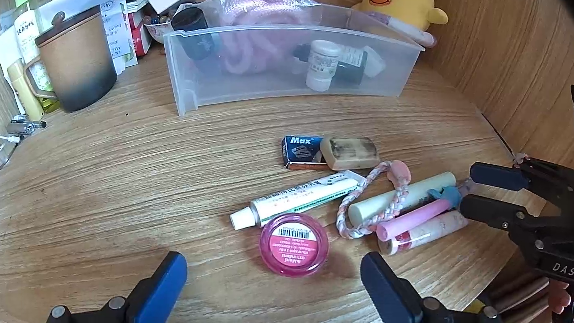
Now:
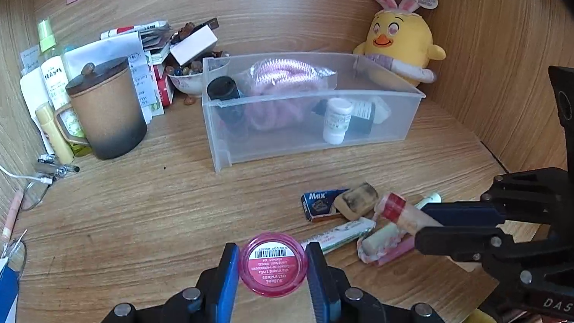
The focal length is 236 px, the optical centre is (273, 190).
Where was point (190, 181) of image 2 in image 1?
[150, 126]
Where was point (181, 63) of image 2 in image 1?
[158, 11]
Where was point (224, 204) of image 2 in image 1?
[182, 149]
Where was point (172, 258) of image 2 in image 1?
[118, 209]
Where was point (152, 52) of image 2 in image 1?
[128, 0]
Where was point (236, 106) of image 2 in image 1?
[202, 36]
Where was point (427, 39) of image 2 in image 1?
[428, 2]
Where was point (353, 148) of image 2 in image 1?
[340, 97]
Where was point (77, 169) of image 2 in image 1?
[44, 124]
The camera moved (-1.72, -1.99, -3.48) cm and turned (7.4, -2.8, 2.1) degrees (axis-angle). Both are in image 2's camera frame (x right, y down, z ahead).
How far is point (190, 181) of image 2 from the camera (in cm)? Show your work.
Match in image 1: (150, 126)
Lens distortion: too large to triangulate
Depth by eye ≈ 22.9 cm
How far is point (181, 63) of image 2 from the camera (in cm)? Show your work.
Match in image 1: (158, 11)
Lens distortion: too large to triangulate
Depth by eye ≈ 30.8 cm
